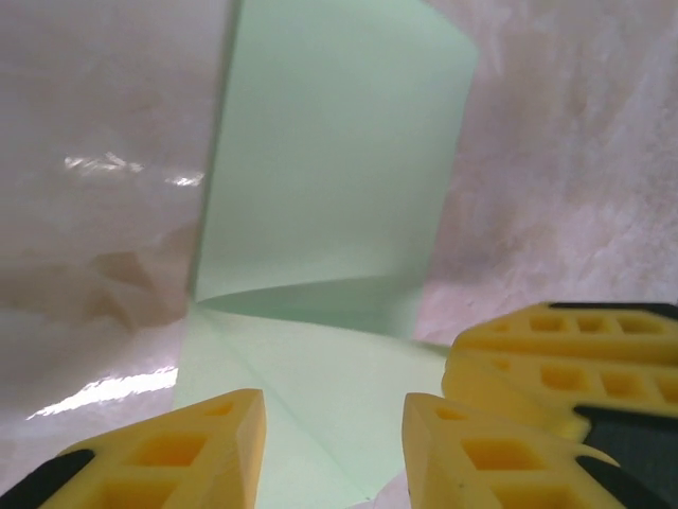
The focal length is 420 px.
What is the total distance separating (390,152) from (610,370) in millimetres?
90

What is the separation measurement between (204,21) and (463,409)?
3.99 inches

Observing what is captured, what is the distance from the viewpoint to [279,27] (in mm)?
107

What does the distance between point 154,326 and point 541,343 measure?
0.334 feet

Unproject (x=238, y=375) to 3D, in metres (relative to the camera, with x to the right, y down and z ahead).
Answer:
(-0.028, 0.036, 0.126)

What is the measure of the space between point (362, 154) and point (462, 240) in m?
0.071

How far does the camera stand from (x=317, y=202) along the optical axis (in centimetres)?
12.9

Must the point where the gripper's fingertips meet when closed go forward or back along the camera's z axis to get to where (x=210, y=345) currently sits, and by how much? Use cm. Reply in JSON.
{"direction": "forward", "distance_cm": 2.4}

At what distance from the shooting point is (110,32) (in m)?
0.085

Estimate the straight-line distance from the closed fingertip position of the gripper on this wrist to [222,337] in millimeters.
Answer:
43

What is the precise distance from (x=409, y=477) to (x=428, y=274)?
0.317 ft

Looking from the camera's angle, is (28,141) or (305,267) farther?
(305,267)

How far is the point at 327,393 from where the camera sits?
152mm

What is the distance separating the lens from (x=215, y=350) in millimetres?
119

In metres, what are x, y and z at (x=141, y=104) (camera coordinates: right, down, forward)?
(-0.042, -0.034, 0.092)

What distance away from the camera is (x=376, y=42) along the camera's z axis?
127 mm

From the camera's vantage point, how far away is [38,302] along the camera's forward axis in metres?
0.089

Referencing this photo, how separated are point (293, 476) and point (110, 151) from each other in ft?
0.410

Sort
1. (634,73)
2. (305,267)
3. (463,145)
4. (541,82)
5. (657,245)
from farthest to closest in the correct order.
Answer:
(657,245) > (634,73) > (541,82) > (463,145) > (305,267)

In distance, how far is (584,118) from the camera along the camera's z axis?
0.226 metres

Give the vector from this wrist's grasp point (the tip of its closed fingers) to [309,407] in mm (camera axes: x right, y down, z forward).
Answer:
(-9, 19, 55)

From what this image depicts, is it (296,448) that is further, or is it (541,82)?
(541,82)

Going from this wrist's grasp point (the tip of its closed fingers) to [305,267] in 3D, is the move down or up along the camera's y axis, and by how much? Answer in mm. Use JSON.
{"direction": "up", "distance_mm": 31}

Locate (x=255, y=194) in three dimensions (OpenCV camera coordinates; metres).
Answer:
(-0.021, -0.017, 0.115)

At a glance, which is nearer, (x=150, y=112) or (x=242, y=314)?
(x=150, y=112)

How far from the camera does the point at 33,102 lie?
80 millimetres

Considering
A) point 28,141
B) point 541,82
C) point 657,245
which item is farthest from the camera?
point 657,245
